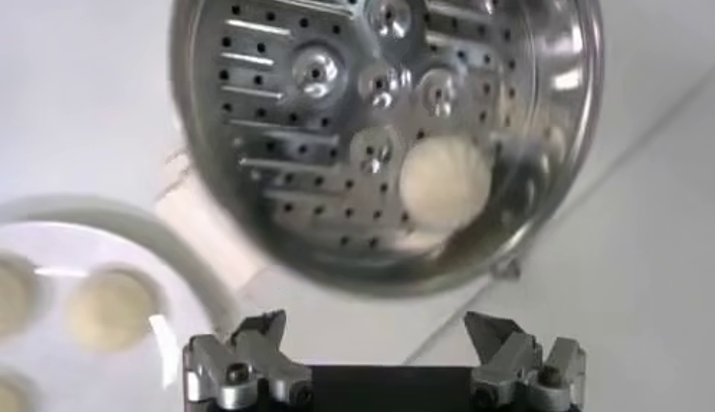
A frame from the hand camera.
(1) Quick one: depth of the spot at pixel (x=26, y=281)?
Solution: Approximately 44.2 centimetres
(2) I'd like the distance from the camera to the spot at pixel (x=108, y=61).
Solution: Approximately 45.1 centimetres
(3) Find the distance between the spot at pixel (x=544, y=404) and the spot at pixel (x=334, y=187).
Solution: Approximately 25.6 centimetres
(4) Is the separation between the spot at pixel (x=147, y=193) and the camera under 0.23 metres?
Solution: No
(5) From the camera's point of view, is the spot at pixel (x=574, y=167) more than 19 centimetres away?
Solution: Yes
